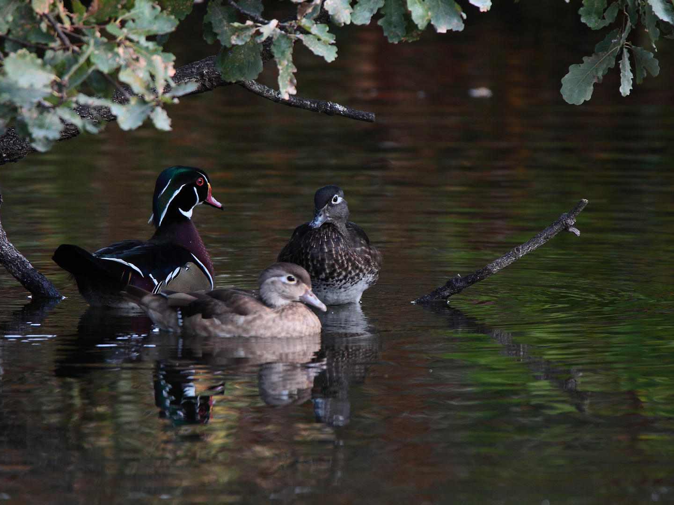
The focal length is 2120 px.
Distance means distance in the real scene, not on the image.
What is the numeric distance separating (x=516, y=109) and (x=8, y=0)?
31797 mm

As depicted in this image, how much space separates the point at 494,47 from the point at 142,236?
40.3m

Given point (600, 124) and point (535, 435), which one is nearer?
point (535, 435)

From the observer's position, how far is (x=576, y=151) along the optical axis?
3300 centimetres

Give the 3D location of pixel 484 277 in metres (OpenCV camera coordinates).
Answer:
(1.18, 0.20, 16.99)

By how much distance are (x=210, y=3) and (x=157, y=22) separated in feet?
8.33

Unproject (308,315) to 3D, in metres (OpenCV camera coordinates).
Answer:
(-0.20, 0.45, 15.15)

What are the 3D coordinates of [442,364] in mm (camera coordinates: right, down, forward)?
(662, 706, 13360)

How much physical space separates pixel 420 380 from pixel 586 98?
2145 mm

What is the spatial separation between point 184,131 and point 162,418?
2659 centimetres

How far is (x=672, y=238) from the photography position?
21.3m

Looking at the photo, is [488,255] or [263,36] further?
[488,255]

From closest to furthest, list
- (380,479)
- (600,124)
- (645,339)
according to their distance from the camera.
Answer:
1. (380,479)
2. (645,339)
3. (600,124)

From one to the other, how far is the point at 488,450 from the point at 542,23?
63177 mm

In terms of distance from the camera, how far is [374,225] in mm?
23672

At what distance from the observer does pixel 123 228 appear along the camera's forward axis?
75.4 ft

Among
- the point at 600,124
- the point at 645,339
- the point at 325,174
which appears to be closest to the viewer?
the point at 645,339

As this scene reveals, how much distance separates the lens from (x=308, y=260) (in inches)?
710

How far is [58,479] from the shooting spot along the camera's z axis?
9.48 m

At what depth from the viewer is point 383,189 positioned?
27.7 meters

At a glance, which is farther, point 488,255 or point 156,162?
point 156,162

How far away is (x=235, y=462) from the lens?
991cm

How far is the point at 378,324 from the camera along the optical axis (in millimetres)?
15789
